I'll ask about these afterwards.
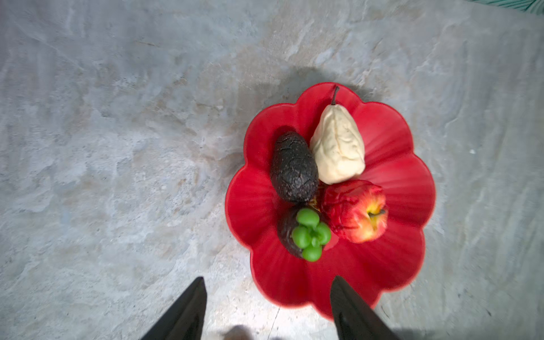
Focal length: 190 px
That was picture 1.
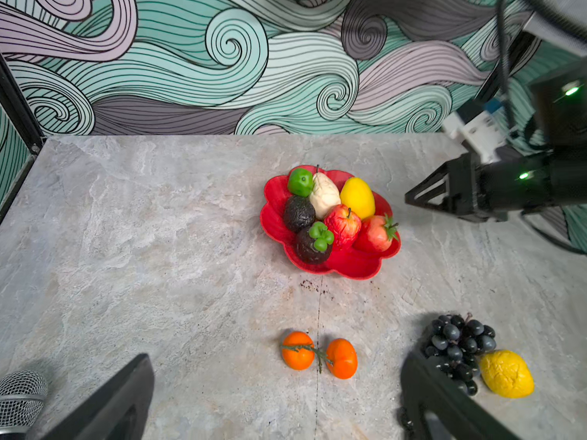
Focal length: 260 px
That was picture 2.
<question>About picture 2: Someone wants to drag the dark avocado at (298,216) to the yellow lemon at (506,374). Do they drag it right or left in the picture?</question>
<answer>right</answer>
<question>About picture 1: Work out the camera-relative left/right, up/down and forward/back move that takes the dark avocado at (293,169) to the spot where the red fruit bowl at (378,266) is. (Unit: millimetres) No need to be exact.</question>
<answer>right by 112 / down by 113 / forward by 32</answer>
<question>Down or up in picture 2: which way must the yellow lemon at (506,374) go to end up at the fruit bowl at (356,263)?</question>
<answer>up</answer>
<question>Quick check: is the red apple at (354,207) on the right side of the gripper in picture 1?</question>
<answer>yes</answer>
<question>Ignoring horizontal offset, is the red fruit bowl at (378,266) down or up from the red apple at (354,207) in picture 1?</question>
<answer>down</answer>
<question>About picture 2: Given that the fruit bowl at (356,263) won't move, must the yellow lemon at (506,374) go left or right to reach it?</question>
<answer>left</answer>
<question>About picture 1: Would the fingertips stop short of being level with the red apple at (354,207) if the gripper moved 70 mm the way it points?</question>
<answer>yes</answer>
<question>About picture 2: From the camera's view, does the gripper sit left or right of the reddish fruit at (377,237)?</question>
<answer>left</answer>
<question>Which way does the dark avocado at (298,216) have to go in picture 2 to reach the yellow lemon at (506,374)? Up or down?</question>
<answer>down</answer>
